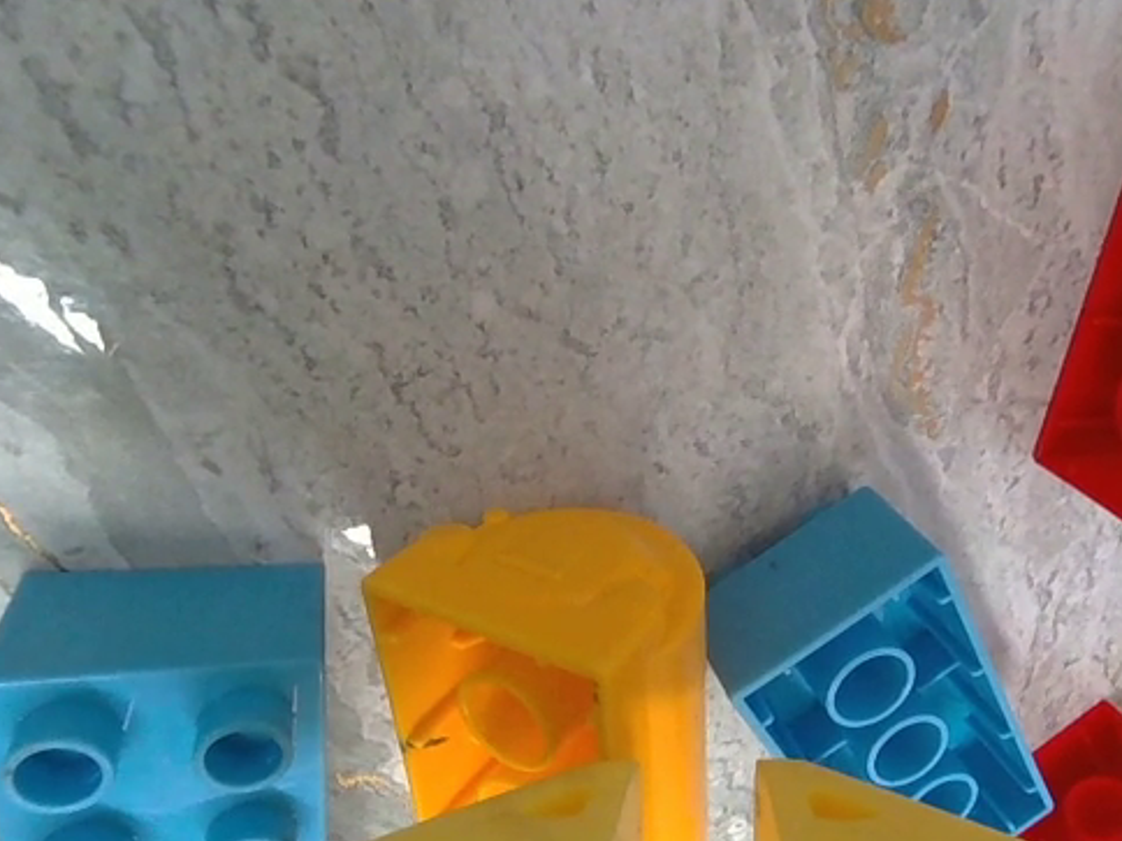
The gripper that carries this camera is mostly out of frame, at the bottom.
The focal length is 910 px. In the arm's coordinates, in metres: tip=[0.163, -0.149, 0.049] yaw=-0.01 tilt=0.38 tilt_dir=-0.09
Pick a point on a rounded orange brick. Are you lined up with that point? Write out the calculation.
Rounded orange brick: pixel (545, 675)
Spot straight below the gripper: (674, 766)
Gap right in the image: about -0.012 m
Gap up in the image: about 0.012 m
Image right, in the arm's axes = (cos(yaw), sin(yaw)) = (cos(-0.01), sin(-0.01)) = (1.000, -0.010)
Image up, in the arm's axes = (-sin(yaw), cos(yaw)) = (0.010, 1.000)
Move = gap right * image right + gap up * image up = -0.012 * (1.000, -0.010) + 0.012 * (0.010, 1.000) = (-0.012, 0.012) m
Goal = tip + move = (0.163, -0.149) + (-0.012, 0.012) = (0.151, -0.137) m
Distance to move = sqrt((-0.012)^2 + 0.012^2) = 0.017 m
Lined up (within 0.02 m)? 0.017 < 0.02, so yes
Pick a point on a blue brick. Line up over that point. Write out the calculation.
Blue brick: pixel (140, 768)
Spot straight below the gripper: (674, 766)
Gap right in the image: about -0.053 m
Gap up in the image: about 0.003 m
Image right, in the arm's axes = (cos(yaw), sin(yaw)) = (cos(-0.01), sin(-0.01)) = (1.000, -0.010)
Image up, in the arm's axes = (-sin(yaw), cos(yaw)) = (0.010, 1.000)
Move = gap right * image right + gap up * image up = -0.053 * (1.000, -0.010) + 0.003 * (0.010, 1.000) = (-0.053, 0.004) m
Goal = tip + move = (0.163, -0.149) + (-0.053, 0.004) = (0.110, -0.145) m
Distance to move = sqrt((-0.053)^2 + 0.004^2) = 0.053 m
Already lined up (within 0.02 m)? 0.053 >= 0.02, so no
